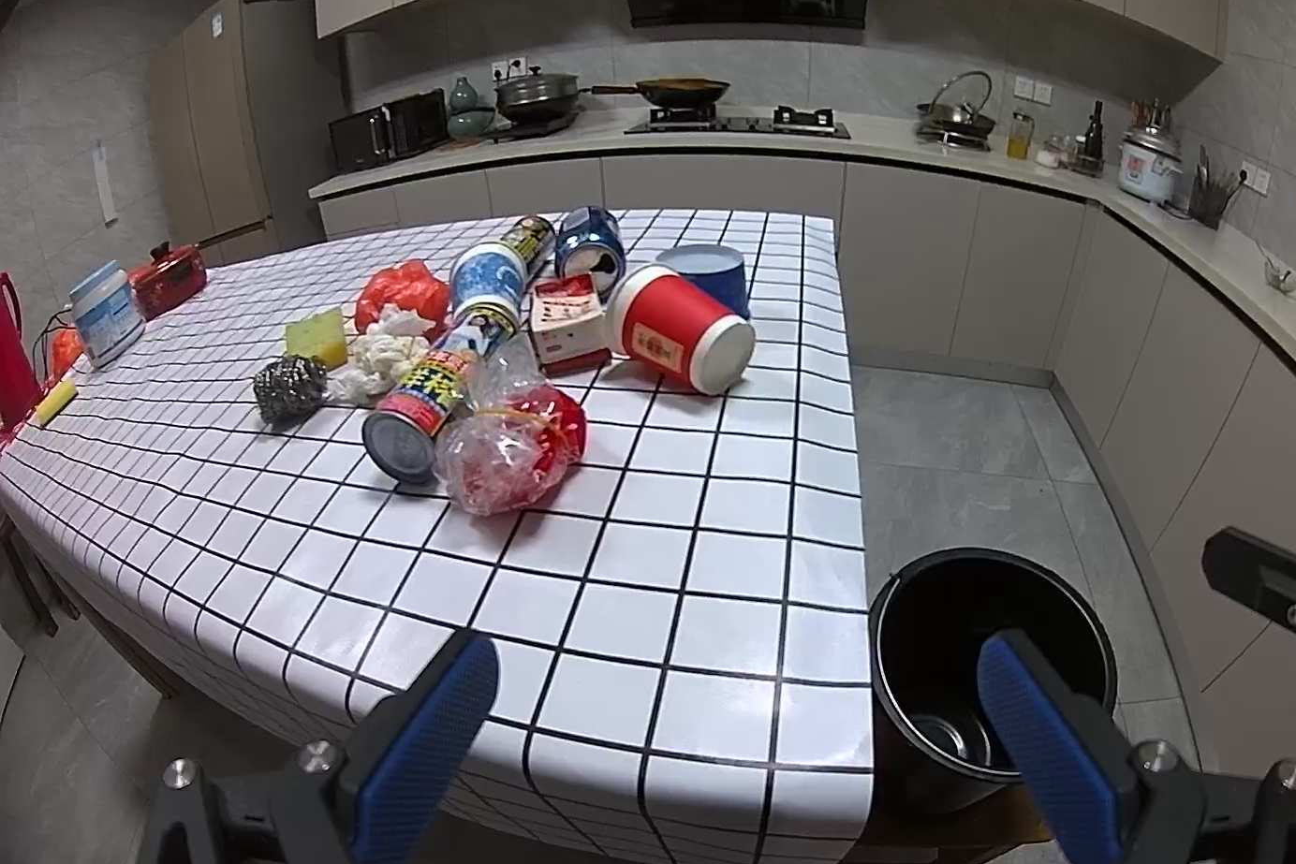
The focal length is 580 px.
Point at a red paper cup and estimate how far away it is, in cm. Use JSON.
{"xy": [668, 324], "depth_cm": 33.4}
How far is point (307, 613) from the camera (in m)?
0.222
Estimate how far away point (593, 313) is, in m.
0.369
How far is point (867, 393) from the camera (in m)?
1.886
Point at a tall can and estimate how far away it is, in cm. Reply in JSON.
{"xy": [590, 244], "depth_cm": 43.8}
